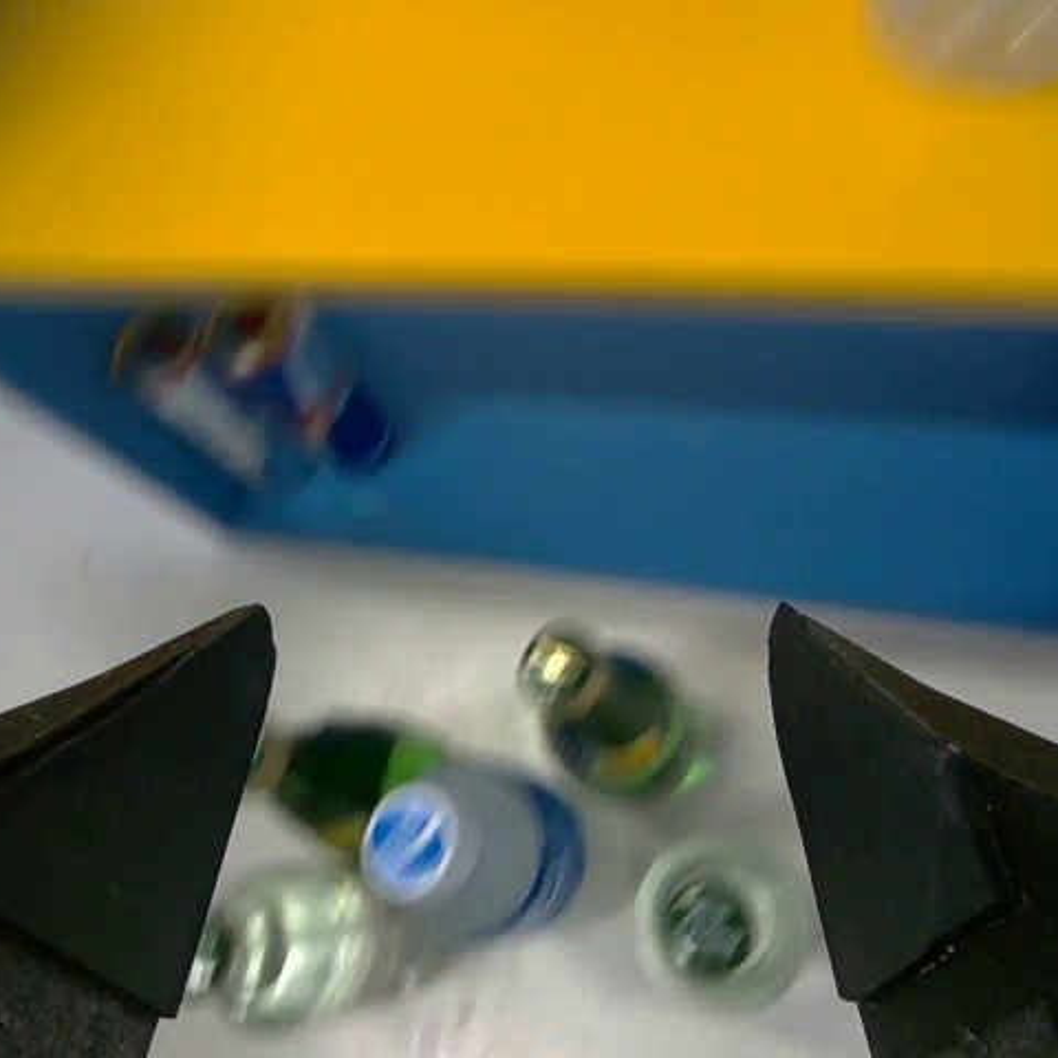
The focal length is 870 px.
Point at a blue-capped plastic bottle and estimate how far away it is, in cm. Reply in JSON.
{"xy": [477, 849], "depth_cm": 27.5}
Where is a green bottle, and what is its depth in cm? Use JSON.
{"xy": [325, 772], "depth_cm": 35.0}
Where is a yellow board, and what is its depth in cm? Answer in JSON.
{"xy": [560, 144], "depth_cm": 26.1}
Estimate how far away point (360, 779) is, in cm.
36.4
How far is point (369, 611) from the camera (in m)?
0.527
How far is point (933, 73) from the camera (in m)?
0.227
